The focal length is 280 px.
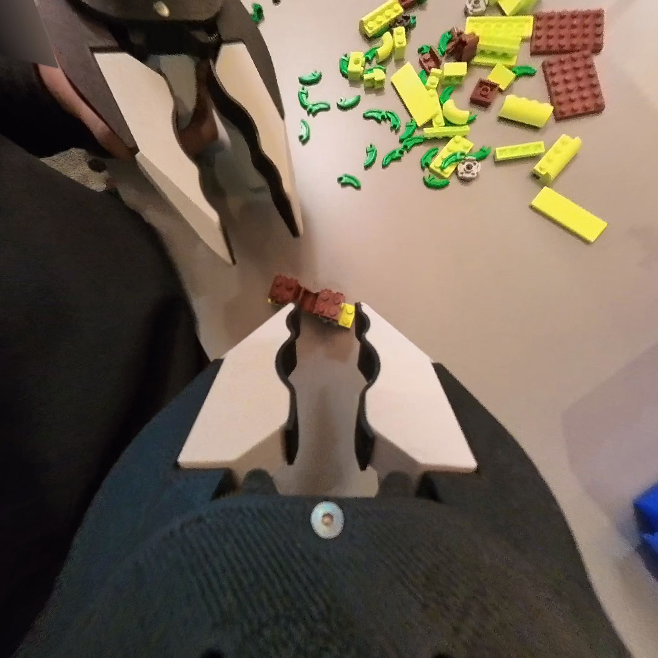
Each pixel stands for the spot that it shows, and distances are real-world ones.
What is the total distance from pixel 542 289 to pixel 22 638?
34.9 centimetres

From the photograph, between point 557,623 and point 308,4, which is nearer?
point 557,623

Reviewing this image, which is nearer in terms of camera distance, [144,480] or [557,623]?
[557,623]

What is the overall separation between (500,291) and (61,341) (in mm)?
279

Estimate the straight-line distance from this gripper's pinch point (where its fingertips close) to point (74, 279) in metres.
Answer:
0.16

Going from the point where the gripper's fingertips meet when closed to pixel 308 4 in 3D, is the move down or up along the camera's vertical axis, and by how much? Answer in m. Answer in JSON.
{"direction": "up", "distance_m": 0.264}

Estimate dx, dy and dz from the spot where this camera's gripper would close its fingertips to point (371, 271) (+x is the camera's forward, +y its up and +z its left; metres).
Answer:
(0.055, 0.029, -0.032)

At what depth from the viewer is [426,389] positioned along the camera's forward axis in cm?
8.2

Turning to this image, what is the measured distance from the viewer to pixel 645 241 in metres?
0.19

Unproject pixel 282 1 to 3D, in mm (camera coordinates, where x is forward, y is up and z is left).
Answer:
(240, 284, 40)

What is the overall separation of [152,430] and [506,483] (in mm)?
84

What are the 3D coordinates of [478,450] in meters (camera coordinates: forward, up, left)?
(0.066, -0.029, -0.036)

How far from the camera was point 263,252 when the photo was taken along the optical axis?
219mm

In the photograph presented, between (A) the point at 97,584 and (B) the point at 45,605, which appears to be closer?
(A) the point at 97,584

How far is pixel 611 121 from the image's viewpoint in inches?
7.84

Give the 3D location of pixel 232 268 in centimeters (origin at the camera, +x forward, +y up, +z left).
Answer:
(22.1, 4.9, 7.7)

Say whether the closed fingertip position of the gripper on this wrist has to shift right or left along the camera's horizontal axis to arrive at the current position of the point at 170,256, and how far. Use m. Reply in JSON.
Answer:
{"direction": "left", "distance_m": 0.132}

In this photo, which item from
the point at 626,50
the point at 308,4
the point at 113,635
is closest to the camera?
the point at 113,635

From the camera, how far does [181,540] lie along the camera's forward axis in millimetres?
47

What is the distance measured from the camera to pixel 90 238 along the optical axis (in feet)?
0.63

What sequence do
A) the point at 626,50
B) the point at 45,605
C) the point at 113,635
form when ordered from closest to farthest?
1. the point at 113,635
2. the point at 45,605
3. the point at 626,50

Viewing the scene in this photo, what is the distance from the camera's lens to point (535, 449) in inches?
7.23

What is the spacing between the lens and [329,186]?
21.9 centimetres

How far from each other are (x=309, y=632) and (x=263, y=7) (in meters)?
0.39

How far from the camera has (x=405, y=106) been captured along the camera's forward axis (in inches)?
8.59

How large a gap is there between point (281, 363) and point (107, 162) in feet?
0.93

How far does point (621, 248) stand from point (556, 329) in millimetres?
72
